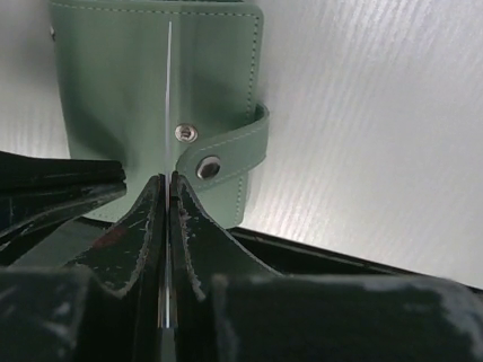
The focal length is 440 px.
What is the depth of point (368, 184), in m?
0.188
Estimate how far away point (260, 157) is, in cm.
17.7
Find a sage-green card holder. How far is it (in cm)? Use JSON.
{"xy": [111, 32], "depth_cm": 15.8}
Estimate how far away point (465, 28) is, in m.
0.150
